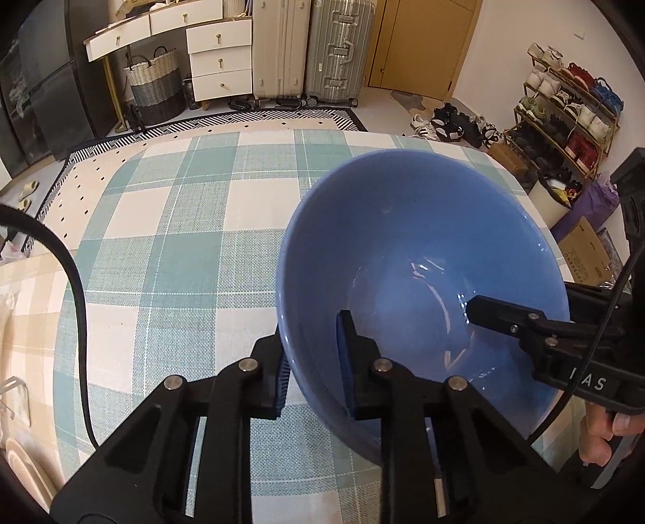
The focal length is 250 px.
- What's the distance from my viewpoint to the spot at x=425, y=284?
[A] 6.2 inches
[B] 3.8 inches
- [A] 6.2 inches
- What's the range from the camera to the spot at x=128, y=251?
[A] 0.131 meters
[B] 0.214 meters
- [B] 0.214 meters
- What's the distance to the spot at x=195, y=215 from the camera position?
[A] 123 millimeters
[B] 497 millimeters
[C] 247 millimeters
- [C] 247 millimeters
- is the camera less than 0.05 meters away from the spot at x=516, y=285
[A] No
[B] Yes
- [A] No
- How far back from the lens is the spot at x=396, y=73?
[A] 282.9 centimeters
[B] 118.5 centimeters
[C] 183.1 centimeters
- [C] 183.1 centimeters
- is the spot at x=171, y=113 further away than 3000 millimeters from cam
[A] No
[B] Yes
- [A] No
